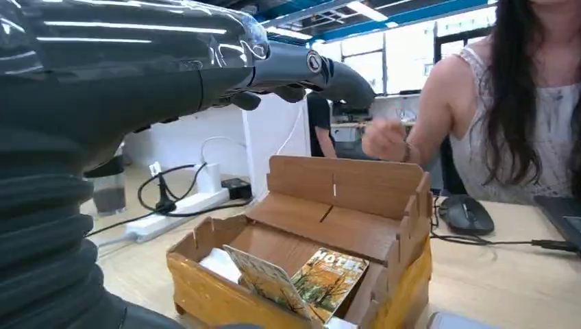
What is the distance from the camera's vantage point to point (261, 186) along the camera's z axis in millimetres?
611

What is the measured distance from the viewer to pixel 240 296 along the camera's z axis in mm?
217

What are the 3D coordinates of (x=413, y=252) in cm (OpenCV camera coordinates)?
(9.4, 6.8, 24.0)

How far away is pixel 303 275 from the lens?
258mm

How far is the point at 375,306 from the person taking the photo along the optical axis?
18.8cm

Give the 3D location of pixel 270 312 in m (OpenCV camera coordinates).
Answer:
(-0.019, 0.097, 0.200)

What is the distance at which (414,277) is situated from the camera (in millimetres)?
244

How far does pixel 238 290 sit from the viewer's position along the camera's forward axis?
0.221 metres

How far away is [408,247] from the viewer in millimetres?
230

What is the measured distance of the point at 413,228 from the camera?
0.779ft

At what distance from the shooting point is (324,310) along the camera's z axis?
0.218m
